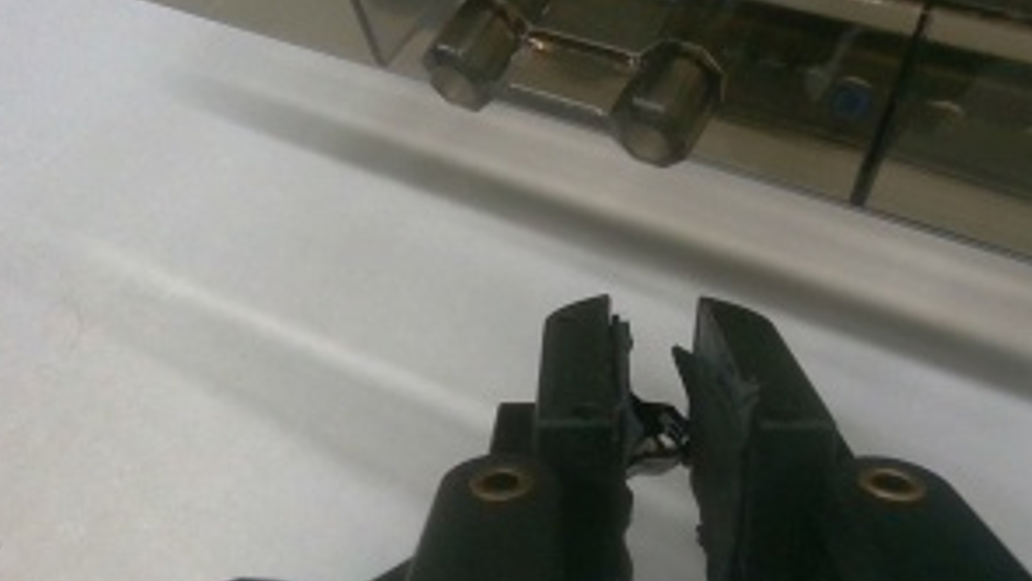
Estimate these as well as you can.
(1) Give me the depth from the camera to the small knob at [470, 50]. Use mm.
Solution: 89 millimetres
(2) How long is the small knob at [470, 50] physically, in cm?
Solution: 1.2 centimetres
